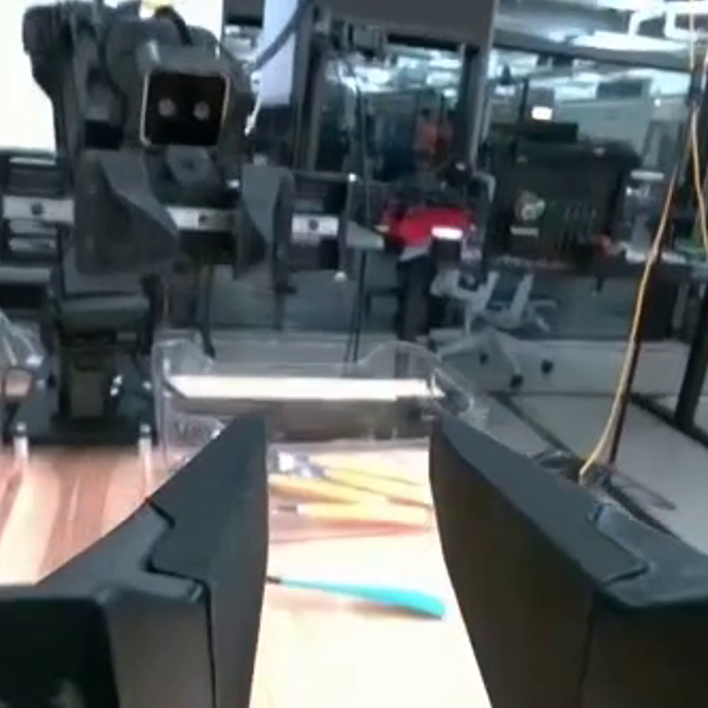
### If the gripper were to line up with the teal handle near (419, 602), would it shift left or right?
Right

### Up or down in the image to point at the teal handle near (419, 602)?
Down

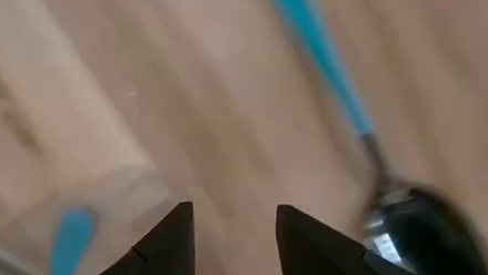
### If the gripper were to line up with the teal handle near (310, 35), would it shift left or right?
Right

### Up or down in the image to point at the teal-handled black spoon near (417, 228)?
Down

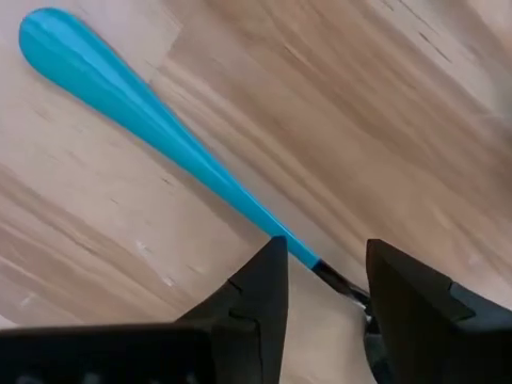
### If the gripper were to line up with the teal handle near (65, 51), would it shift left or right?
Left

### Up or down in the image to point at the teal handle near (65, 51)?
Up

